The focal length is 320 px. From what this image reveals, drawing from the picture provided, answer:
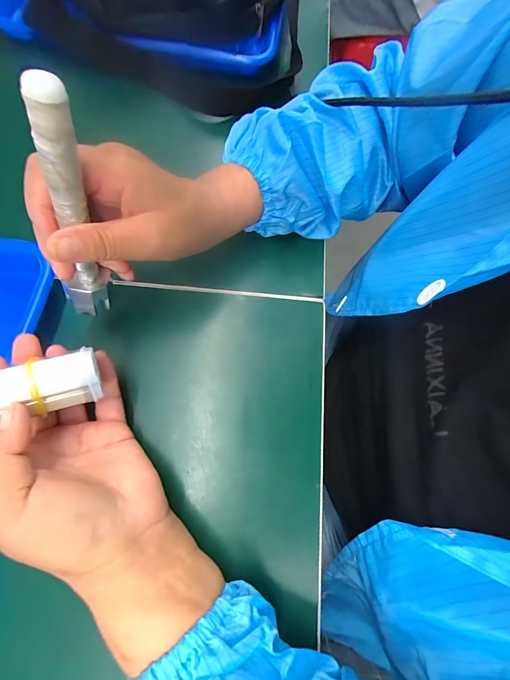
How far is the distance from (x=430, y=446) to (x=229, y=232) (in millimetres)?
208

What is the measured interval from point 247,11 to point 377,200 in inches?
10.96

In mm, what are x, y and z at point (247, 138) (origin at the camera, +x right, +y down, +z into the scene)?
(-6, -160, 258)

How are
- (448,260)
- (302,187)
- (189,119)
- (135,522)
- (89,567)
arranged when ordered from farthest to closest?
(189,119), (302,187), (448,260), (135,522), (89,567)

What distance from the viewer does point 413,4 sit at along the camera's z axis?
732 millimetres

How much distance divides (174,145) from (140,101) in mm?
60

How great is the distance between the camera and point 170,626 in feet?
0.563

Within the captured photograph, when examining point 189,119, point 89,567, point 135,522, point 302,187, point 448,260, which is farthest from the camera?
point 189,119

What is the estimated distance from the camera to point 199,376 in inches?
10.86

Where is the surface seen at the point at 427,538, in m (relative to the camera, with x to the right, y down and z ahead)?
(0.085, 0.098, 0.160)

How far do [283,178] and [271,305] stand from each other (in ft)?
0.341

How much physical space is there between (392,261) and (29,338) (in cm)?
26.9

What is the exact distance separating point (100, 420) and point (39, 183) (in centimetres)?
15.4

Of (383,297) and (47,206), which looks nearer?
(47,206)

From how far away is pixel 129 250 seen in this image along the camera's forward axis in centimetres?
19.7

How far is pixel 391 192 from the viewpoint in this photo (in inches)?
12.38

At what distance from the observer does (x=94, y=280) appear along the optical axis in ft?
0.745

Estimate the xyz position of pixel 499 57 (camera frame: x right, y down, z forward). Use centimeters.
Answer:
(13.8, -16.0, 18.3)

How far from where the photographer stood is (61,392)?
0.640 ft

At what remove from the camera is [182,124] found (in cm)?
36.7

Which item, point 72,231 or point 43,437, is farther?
point 43,437

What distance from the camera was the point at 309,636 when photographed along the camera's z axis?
0.736 feet

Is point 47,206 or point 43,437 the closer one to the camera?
point 47,206
